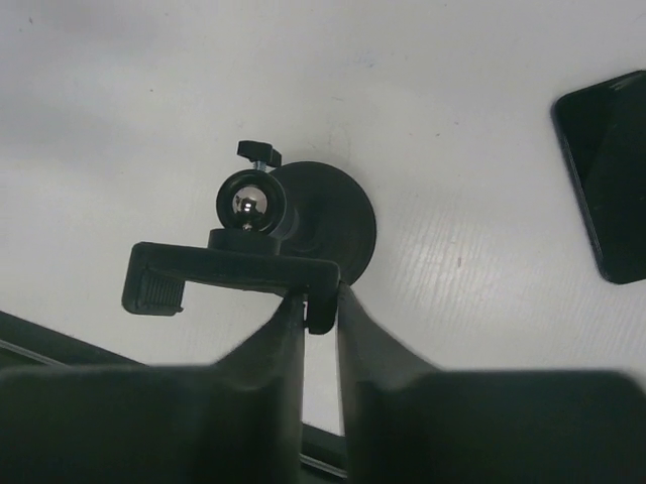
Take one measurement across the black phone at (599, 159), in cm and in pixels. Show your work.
Physical size ≈ 13.6 cm
Edges: (599, 84), (599, 267)
Apparent size = 267 - 84 = 183 px
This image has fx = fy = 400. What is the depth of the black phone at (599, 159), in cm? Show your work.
Depth = focal length × physical size / apparent size = 400 × 13.6 / 183 = 29.7 cm
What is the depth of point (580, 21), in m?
0.29
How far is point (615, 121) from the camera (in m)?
0.29
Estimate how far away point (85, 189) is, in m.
0.36
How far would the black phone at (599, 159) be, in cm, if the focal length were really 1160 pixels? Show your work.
Depth = focal length × physical size / apparent size = 1160 × 13.6 / 183 = 86.2 cm
